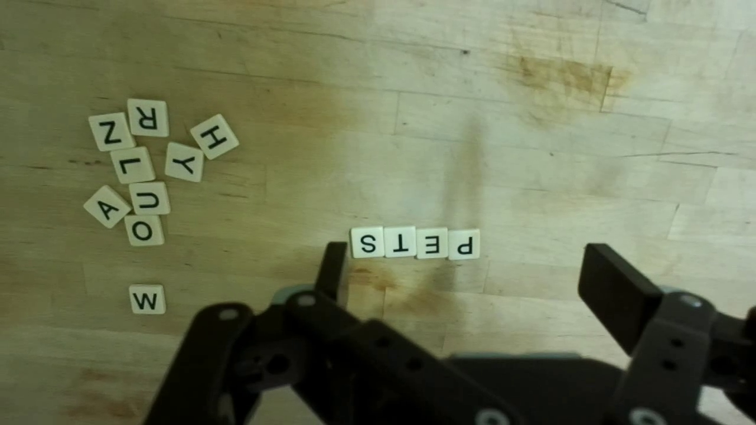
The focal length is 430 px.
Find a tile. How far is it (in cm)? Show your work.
Position in the image: (108, 124)
Endpoints: (109, 113), (114, 149)
Size in the image = √((114 − 109)² + (149 − 113)²) = 36 px
Real size ≈ 1.9 cm
Depth = focal length × real size ÷ size in the image = 430 × 1.9 ÷ 36 = 22.7 cm
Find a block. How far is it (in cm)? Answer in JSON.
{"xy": [106, 205], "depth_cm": 24.1}
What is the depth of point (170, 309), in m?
0.269
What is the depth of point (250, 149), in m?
0.237
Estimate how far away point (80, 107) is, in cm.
22.7
